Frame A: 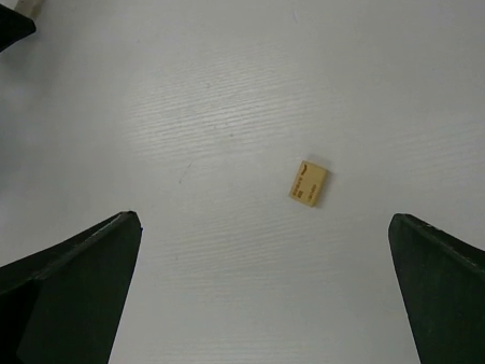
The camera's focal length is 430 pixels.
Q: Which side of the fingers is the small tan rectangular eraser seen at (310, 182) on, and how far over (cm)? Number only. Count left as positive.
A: -3.8
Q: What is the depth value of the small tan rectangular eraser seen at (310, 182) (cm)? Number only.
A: 33.9
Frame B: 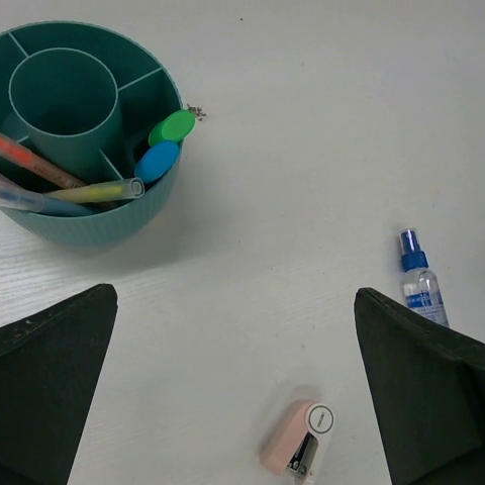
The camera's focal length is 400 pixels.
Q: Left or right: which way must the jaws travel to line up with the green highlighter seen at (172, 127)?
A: left
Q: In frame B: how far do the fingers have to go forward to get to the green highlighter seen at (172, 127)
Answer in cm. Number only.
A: 14.0
